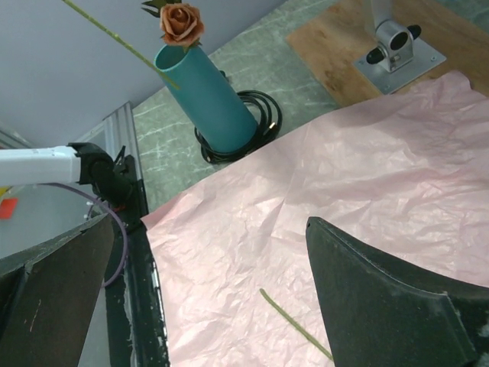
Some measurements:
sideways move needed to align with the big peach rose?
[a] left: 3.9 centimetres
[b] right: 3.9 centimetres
a
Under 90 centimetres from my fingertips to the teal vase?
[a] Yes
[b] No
a
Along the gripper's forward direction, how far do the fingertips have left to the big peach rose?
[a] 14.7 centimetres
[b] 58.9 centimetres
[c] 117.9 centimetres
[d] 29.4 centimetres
d
